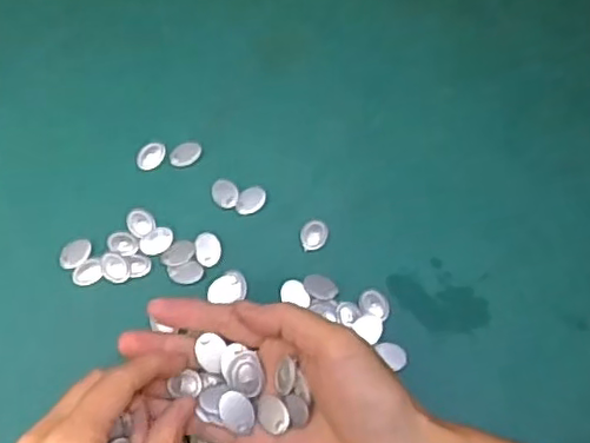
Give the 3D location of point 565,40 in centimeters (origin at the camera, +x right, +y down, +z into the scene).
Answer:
(18.5, -12.4, 48.7)

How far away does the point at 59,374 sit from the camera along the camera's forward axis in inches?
15.01

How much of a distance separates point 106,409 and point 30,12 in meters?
0.30

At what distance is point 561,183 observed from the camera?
1.427ft

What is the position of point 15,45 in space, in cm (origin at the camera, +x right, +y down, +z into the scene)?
(-18.4, -11.6, 46.5)

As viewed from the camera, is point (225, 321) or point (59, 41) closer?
point (225, 321)

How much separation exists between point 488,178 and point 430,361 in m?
0.12

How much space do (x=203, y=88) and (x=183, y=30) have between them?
1.96 inches

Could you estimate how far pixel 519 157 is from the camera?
1.450 feet

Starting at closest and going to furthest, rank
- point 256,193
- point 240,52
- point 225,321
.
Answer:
point 225,321
point 256,193
point 240,52

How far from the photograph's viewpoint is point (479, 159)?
439mm

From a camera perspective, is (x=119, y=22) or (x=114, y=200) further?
(x=119, y=22)

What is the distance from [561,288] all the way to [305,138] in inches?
6.76

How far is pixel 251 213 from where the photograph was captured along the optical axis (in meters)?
0.42

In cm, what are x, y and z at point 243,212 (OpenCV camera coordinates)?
(-3.0, -0.5, 41.6)

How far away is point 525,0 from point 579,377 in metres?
0.26

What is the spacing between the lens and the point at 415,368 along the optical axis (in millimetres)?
388

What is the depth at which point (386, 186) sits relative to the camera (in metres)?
0.43

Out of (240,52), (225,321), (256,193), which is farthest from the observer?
(240,52)

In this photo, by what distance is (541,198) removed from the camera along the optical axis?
428 millimetres

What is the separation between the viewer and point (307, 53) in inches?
18.47

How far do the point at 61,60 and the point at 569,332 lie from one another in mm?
351

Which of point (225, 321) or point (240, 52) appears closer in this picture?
point (225, 321)
